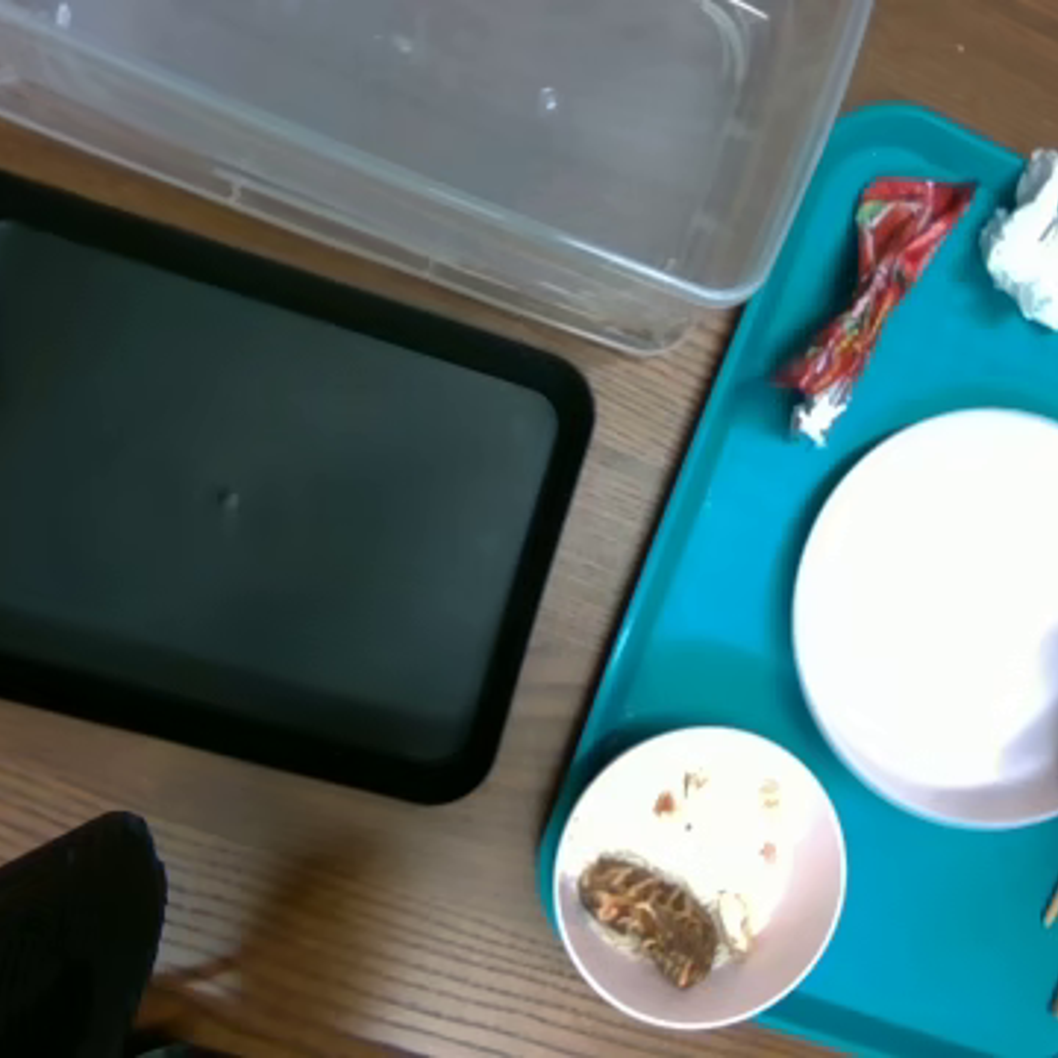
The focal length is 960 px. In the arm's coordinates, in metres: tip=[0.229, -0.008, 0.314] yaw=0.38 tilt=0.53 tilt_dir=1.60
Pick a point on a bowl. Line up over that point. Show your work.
Bowl: pixel (686, 841)
Where the gripper would land: (468, 635)
Offset right in the picture ≈ 0.093 m
Offset up in the picture ≈ -0.088 m
Picture right, in the arm's axes = (cos(yaw), sin(yaw)) = (cos(0.38), sin(0.38)) = (0.929, 0.371)
Picture up, in the arm's axes = (-sin(yaw), cos(yaw)) = (-0.371, 0.929)
Move = offset right × picture right + offset up × picture up = 0.093 × (0.929, 0.371) + (-0.088) × (-0.371, 0.929) = (0.119, -0.047) m
New position = tip + move = (0.229, -0.008) + (0.119, -0.047) = (0.348, -0.055) m
Distance to move = √(0.119² + (-0.047)²) = 0.128 m
Lined up before moving (within 0.02 m)? 0.128 ≥ 0.02, so no
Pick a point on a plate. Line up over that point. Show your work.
Plate: pixel (985, 589)
Where the gripper would land: (468, 635)
Offset right in the picture ≈ 0.240 m
Offset up in the picture ≈ 0.022 m
Picture right, in the arm's axes = (cos(yaw), sin(yaw)) = (cos(0.38), sin(0.38)) = (0.929, 0.371)
Picture up, in the arm's axes = (-sin(yaw), cos(yaw)) = (-0.371, 0.929)
Move = offset right × picture right + offset up × picture up = 0.240 × (0.929, 0.371) + 0.022 × (-0.371, 0.929) = (0.215, 0.109) m
New position = tip + move = (0.229, -0.008) + (0.215, 0.109) = (0.444, 0.101) m
Distance to move = √(0.215² + 0.109²) = 0.241 m
Lined up before moving (within 0.02 m)? 0.241 ≥ 0.02, so no
